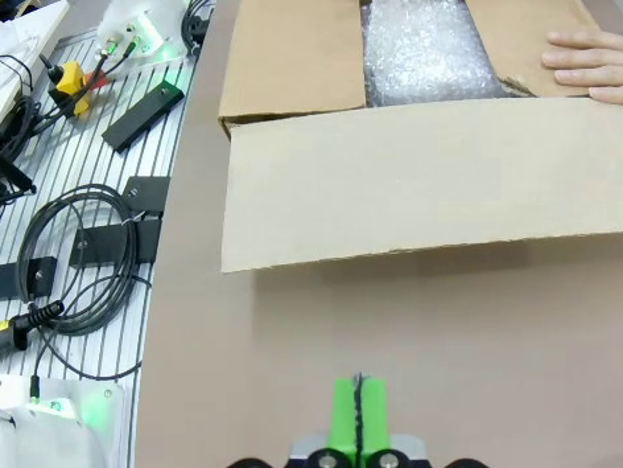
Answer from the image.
Report the depth value at pixel 71,288. Use millimetres.
I'd say 613 mm.
Along the viewing direction, how far away is pixel 164,48? Use millimetres.
It's about 820 mm away.
Please compare pixel 15,136 and pixel 566,191 and say which is nearer to the camera.
Pixel 566,191 is closest.
Determine whether pixel 481,177 is positioned at a distance of less than 200 mm from the camera. Answer yes or no.
no
Quick one: depth of pixel 553,299? Use millimetres.
About 337 mm from the camera.
Looking at this photo, what's the depth of pixel 498,275? Use millimetres.
Maybe 358 mm.
